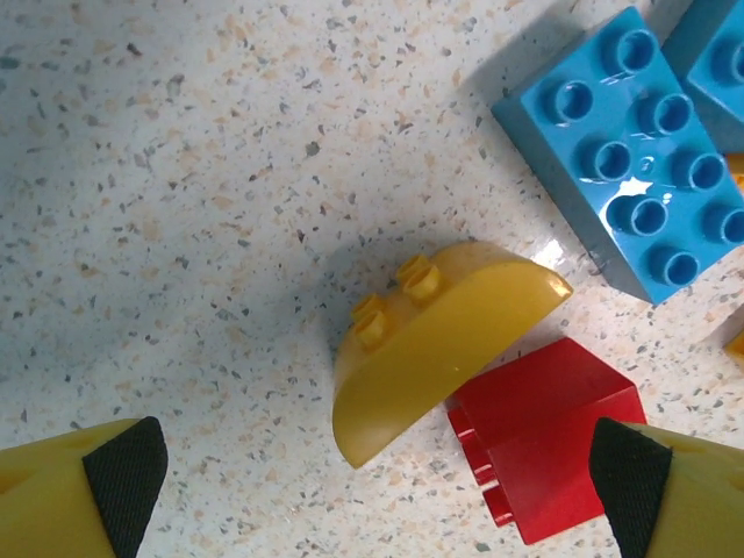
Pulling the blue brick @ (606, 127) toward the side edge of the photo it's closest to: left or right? Right.
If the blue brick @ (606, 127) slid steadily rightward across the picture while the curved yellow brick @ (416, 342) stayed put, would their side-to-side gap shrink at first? No.
